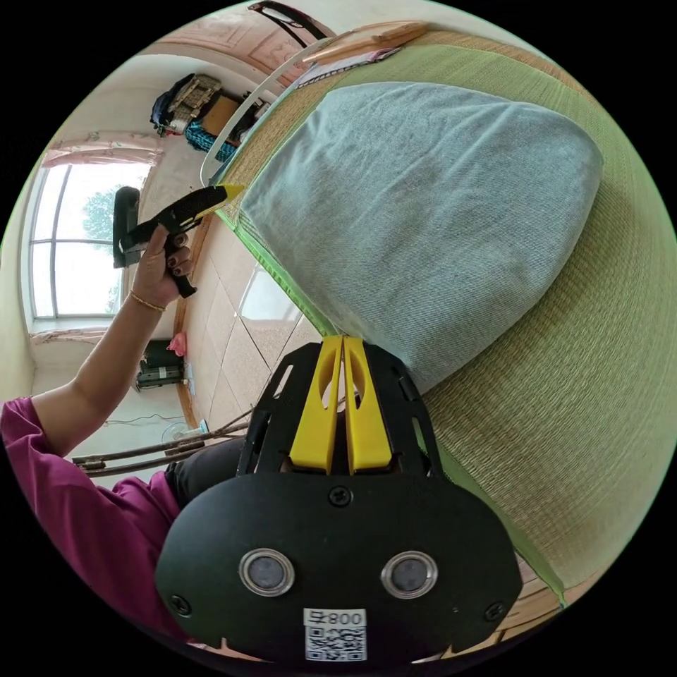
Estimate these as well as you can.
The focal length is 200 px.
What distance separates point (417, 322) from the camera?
7.4 inches
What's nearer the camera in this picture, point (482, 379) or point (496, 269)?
Point (496, 269)
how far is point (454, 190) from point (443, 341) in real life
6.7 inches
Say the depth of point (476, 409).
7.8 inches
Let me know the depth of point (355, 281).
8.7 inches
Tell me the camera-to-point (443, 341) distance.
7.1 inches
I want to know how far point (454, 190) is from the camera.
6.2 inches
